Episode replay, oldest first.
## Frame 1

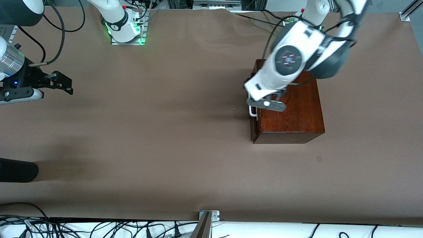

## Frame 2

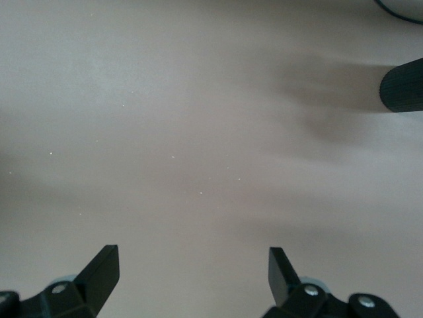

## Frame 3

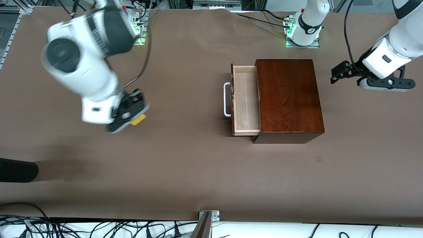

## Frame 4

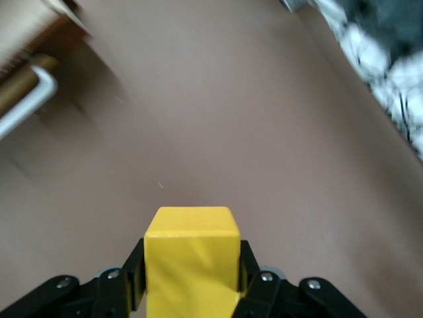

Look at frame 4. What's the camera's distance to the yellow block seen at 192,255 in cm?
Depth: 14.0 cm.
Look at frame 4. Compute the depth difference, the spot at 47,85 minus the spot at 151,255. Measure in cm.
22.3 cm, approximately.
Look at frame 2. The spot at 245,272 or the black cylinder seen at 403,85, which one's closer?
Pretty sure it's the black cylinder seen at 403,85.
